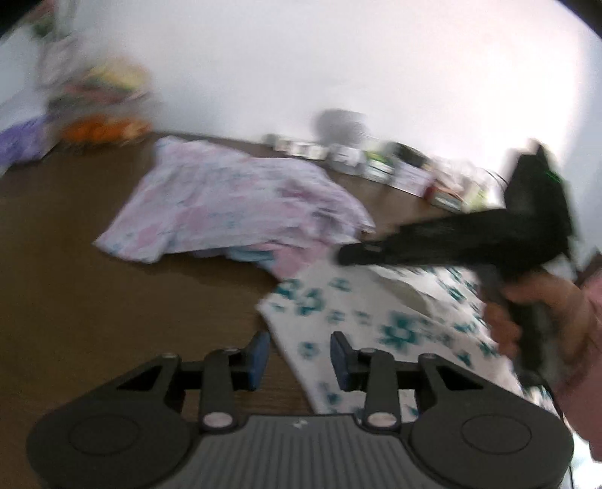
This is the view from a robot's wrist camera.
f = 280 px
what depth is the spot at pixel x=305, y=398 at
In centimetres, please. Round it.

19

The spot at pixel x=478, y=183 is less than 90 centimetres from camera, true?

yes

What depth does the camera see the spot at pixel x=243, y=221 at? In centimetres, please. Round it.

25

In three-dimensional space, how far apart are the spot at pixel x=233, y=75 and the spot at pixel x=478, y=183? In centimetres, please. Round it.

66

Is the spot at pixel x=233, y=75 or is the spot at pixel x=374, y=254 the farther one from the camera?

spot at pixel x=233, y=75

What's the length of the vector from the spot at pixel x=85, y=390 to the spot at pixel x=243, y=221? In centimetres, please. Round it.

19

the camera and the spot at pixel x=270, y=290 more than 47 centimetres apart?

no

